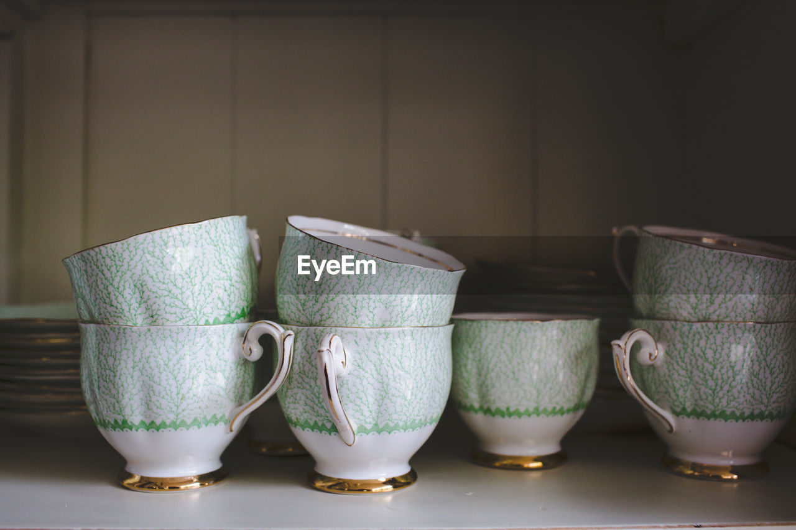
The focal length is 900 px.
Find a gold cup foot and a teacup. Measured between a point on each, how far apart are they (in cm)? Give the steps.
Gold cup foot: at (361, 484), depth ≈ 42.8 cm
Teacup: at (175, 396), depth ≈ 41.9 cm
Difference across the image ≈ 9.6 cm
Depth difference = 42.8 − 41.9 = 0.9 cm
Total distance = √(difference across the image² + depth difference²) = √(9.6² + 0.9²) = 9.6 cm
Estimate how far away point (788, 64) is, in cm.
49.9
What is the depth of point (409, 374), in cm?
42.4
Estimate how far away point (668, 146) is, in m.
0.600
